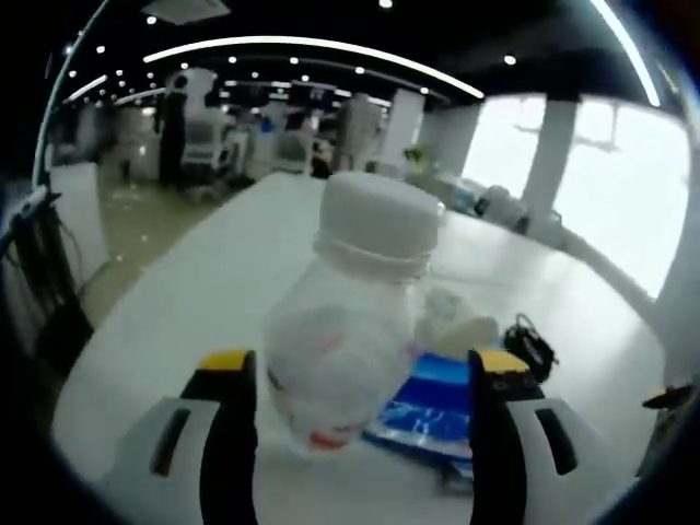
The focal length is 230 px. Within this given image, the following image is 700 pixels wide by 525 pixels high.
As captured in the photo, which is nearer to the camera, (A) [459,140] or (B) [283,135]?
(B) [283,135]

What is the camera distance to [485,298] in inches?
14.79

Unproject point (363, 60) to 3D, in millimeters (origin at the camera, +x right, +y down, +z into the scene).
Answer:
(114, -4095, 3563)

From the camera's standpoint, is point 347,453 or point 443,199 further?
point 443,199

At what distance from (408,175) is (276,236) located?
8.738 ft

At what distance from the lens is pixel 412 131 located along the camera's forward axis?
4861 mm

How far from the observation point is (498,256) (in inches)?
24.39

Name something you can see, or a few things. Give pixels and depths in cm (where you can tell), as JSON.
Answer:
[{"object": "clear plastic bottle", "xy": [348, 329]}, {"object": "black cable", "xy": [531, 348]}, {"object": "blue packet", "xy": [429, 410], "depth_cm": 14.4}]

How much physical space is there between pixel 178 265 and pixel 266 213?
24.3 cm

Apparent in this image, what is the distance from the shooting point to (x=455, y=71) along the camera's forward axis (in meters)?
3.21

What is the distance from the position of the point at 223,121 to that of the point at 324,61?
311.7 centimetres

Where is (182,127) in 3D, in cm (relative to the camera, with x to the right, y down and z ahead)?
(-219.5, -161.4, 192.1)

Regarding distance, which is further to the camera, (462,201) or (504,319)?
(462,201)

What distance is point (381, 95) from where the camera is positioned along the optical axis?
4740 millimetres

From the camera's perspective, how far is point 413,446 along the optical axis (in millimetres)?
123

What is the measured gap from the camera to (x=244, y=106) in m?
2.53

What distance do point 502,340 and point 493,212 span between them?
2257 mm

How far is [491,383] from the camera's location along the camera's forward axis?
2.85 inches
